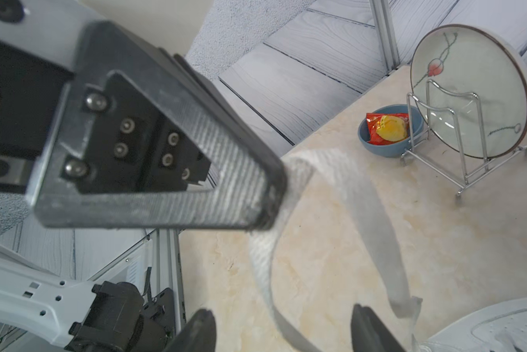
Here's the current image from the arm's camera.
In image terms, the vertical direction the blue bowl at 381,150 must move to reach the plate at 470,85 is up.
In this photo, the way the blue bowl at 381,150 must go, left or right, to reach the plate at 470,85 is right.
